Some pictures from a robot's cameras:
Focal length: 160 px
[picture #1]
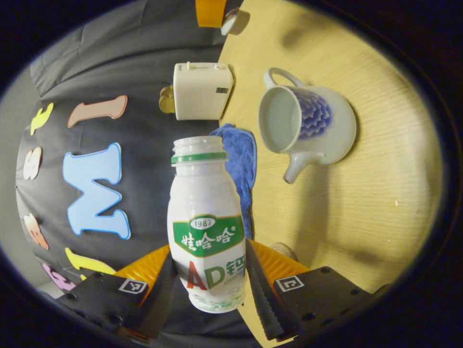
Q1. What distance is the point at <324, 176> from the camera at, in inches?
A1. Approx. 6.1 inches.

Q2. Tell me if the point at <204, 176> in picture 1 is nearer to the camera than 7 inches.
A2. Yes.

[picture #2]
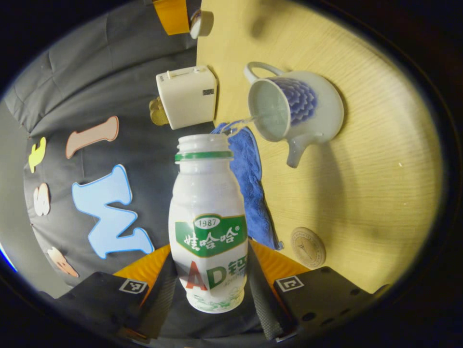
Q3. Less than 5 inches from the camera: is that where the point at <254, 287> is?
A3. Yes.

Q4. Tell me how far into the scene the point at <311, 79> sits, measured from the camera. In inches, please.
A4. Approx. 3.7 inches.

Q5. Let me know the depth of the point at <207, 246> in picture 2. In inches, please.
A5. Approx. 3.3 inches.

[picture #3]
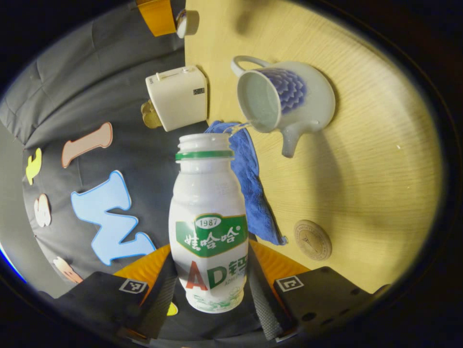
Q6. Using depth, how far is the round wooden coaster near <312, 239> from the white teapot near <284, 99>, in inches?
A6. Approx. 10.0 inches.

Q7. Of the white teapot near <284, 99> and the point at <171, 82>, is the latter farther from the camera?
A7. Yes.

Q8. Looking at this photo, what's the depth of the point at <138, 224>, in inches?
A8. Approx. 16.1 inches.

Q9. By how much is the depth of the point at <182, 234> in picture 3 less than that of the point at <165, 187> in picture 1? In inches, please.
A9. 14.4 inches.

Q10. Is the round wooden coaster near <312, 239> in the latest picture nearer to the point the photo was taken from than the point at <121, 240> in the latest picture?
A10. Yes.

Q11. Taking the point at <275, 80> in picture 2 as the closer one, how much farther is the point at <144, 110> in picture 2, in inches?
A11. Approx. 16.7 inches.

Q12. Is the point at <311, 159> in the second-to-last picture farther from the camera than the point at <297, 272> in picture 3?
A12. Yes.

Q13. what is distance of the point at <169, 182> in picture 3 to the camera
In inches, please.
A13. Approx. 18.7 inches.

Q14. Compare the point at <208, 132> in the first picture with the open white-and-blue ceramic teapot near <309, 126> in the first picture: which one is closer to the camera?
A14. The open white-and-blue ceramic teapot near <309, 126> in the first picture.

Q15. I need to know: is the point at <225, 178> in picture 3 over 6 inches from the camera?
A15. No.

